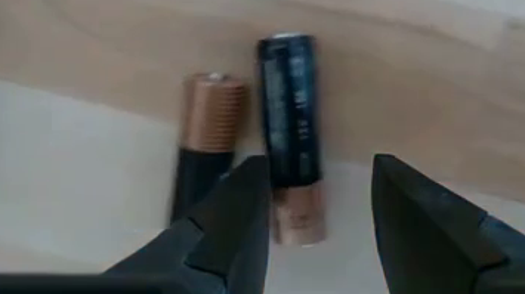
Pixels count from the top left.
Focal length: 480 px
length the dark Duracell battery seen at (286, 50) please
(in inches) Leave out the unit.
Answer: 2.0
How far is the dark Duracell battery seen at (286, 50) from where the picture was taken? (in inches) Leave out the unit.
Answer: 4.2
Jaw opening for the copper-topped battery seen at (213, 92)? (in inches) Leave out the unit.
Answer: 0.6
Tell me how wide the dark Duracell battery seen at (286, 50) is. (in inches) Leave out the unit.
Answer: 0.5
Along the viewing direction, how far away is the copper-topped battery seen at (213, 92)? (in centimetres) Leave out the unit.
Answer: 10.9
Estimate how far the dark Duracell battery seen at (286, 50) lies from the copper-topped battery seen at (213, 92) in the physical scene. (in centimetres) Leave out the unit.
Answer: 1.9
